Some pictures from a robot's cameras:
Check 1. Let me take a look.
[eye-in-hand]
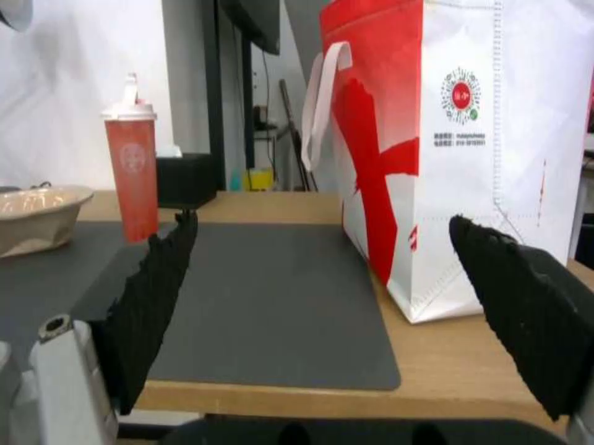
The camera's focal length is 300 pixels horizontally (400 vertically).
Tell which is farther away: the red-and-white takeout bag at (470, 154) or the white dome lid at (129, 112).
white dome lid

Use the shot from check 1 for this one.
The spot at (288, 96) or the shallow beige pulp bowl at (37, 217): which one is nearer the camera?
shallow beige pulp bowl at (37, 217)

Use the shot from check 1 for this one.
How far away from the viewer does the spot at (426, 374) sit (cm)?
29.7

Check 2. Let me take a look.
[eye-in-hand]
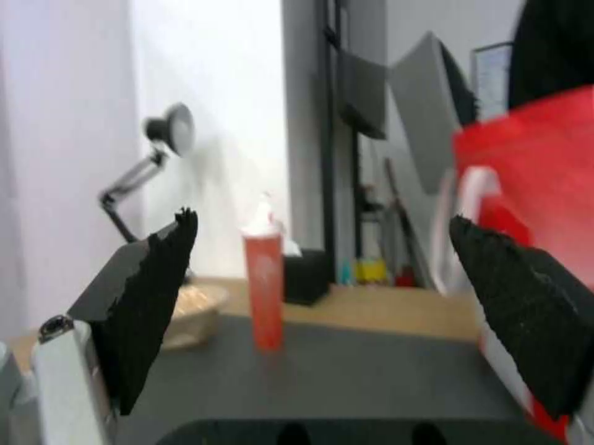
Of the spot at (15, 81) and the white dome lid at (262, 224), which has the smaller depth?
white dome lid at (262, 224)

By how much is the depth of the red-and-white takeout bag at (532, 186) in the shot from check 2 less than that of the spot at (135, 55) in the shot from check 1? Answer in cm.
58.5

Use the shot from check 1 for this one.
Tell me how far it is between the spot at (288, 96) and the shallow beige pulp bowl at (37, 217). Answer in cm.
268.2

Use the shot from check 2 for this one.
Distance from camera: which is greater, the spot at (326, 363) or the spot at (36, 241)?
spot at (36, 241)

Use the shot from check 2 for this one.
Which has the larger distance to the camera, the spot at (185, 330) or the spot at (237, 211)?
spot at (237, 211)

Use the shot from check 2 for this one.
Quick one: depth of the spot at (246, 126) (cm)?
105.1

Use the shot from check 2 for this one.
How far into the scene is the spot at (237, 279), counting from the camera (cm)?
107.9

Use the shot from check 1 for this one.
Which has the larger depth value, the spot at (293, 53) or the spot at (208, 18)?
spot at (293, 53)

